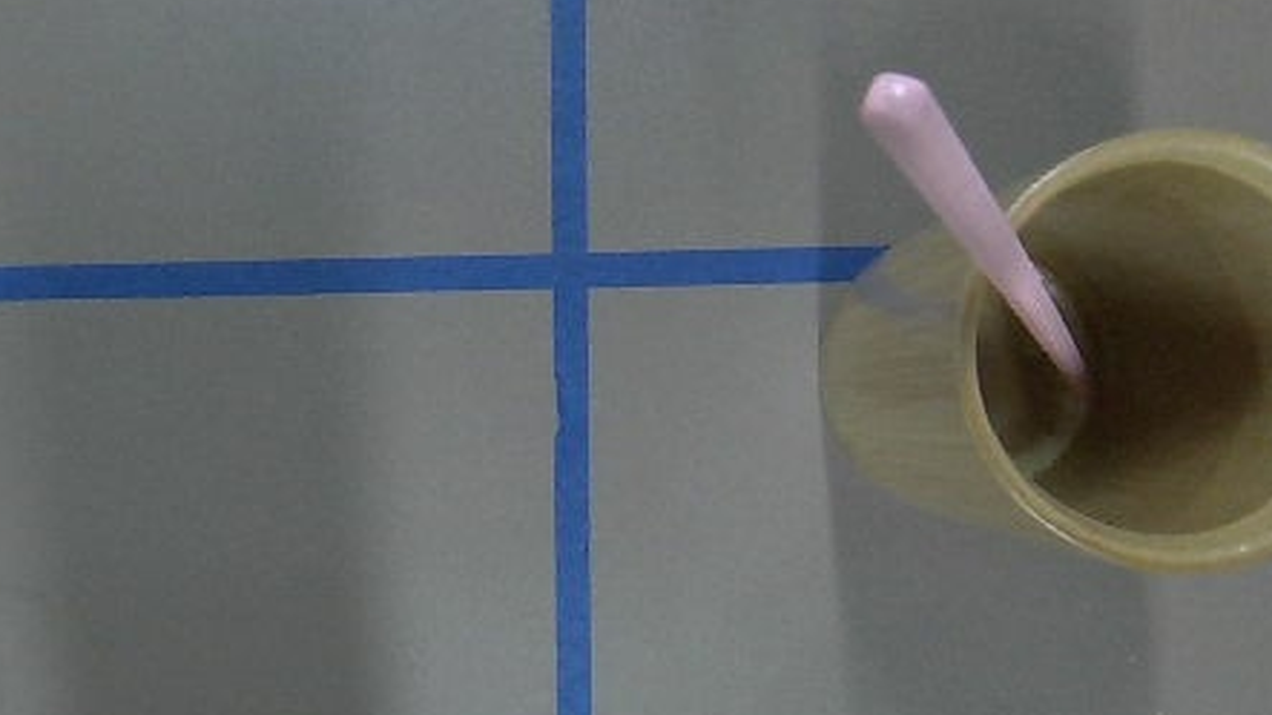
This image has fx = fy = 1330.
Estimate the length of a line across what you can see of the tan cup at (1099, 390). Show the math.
Physical size ≈ 7.4 cm
Edge pixels: (1099, 147), (1099, 555)
Size in pixels = 555 - 147 = 408 px
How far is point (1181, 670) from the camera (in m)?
0.367
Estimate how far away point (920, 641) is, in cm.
37.1
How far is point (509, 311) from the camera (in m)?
0.376
